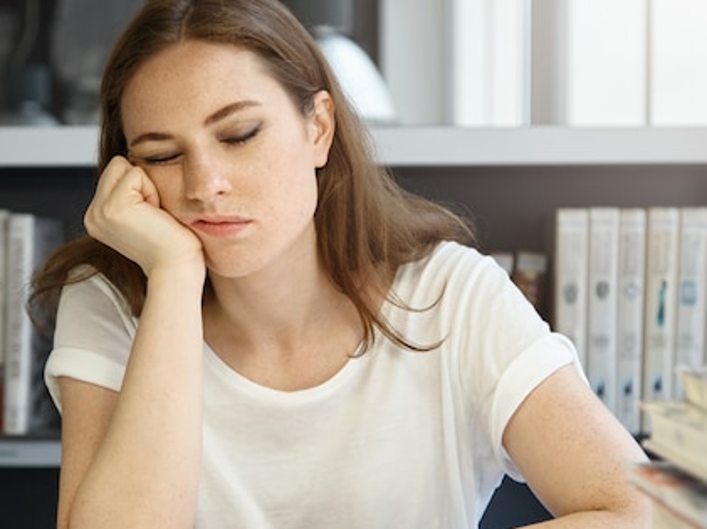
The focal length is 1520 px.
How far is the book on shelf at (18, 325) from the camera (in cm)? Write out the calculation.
Edges: (32, 214), (28, 434)
True span: about 36.5 cm
Span in pixels = sqrt((32 - 28)^2 + (434 - 214)^2) = 220 px
Depth = focal length * true span / span in pixels = 1520 * 36.5 / 220 = 252.2 cm
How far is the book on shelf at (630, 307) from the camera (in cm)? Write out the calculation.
Edges: (634, 207), (627, 430)
True span: about 36.1 cm
Span in pixels = sqrt((634 - 627)^2 + (430 - 207)^2) = 223 px
Depth = focal length * true span / span in pixels = 1520 * 36.1 / 223 = 246.1 cm
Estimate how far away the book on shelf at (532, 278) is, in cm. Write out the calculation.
Edges: (540, 252), (534, 306)
True span: about 8.9 cm
Span in pixels = sqrt((540 - 534)^2 + (306 - 252)^2) = 54 px
Depth = focal length * true span / span in pixels = 1520 * 8.9 / 54 = 250.5 cm
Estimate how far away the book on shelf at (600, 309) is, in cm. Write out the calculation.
Edges: (605, 207), (602, 402)
True span: about 31.5 cm
Span in pixels = sqrt((605 - 602)^2 + (402 - 207)^2) = 195 px
Depth = focal length * true span / span in pixels = 1520 * 31.5 / 195 = 245.5 cm
